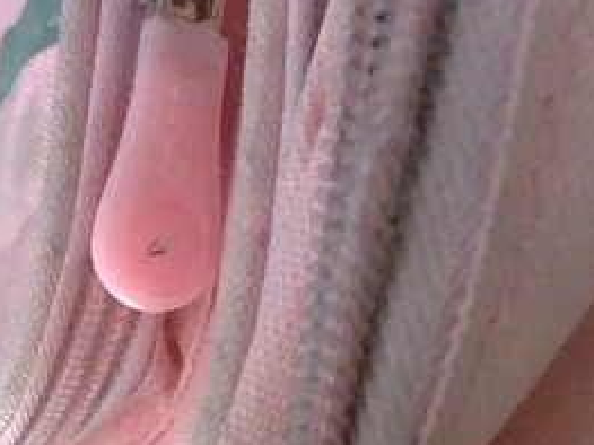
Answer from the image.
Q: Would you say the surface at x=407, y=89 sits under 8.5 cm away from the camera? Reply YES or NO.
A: YES.
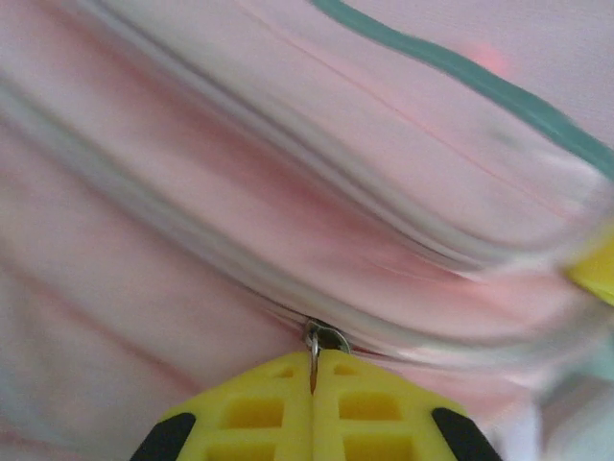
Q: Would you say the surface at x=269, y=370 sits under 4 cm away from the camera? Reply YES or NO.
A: NO.
